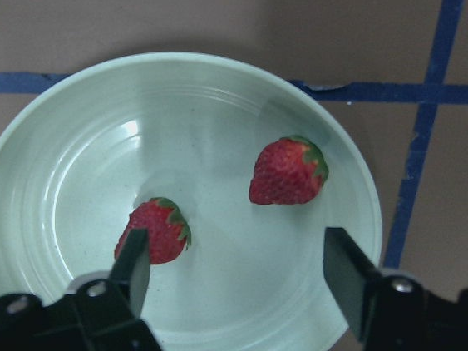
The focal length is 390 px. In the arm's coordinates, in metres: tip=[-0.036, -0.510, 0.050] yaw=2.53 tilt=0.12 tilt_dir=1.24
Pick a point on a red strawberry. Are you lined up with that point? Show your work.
Red strawberry: pixel (291, 171)
Where the gripper would land: (229, 197)
Gap right in the image ≈ 0.025 m
Gap up in the image ≈ 0.024 m
Image right, in the arm's axes = (cos(yaw), sin(yaw)) = (cos(2.53), sin(2.53)) = (-0.819, 0.574)
Image up, in the arm's axes = (-sin(yaw), cos(yaw)) = (-0.574, -0.819)
Move = gap right × image right + gap up × image up = 0.025 × (-0.819, 0.574) + 0.024 × (-0.574, -0.819) = (-0.034, -0.005) m
Target = tip + move = (-0.036, -0.510) + (-0.034, -0.005) = (-0.070, -0.515) m
Distance to move = √((-0.034)² + (-0.005)²) = 0.034 m
Lined up (within 0.02 m)? 0.034 ≥ 0.02, so no
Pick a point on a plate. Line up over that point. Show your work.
Plate: pixel (132, 130)
Where the gripper would land: (229, 197)
Gap right in the image ≈ -0.047 m
Gap up in the image ≈ 0.038 m
Image right, in the arm's axes = (cos(yaw), sin(yaw)) = (cos(2.53), sin(2.53)) = (-0.819, 0.574)
Image up, in the arm's axes = (-sin(yaw), cos(yaw)) = (-0.574, -0.819)
Move = gap right × image right + gap up × image up = -0.047 × (-0.819, 0.574) + 0.038 × (-0.574, -0.819) = (0.017, -0.058) m
Target = tip + move = (-0.036, -0.510) + (0.017, -0.058) = (-0.019, -0.568) m
Distance to move = √(0.017² + (-0.058)²) = 0.060 m
Lined up to begin with (within 0.02 m)? 0.060 ≥ 0.02, so no
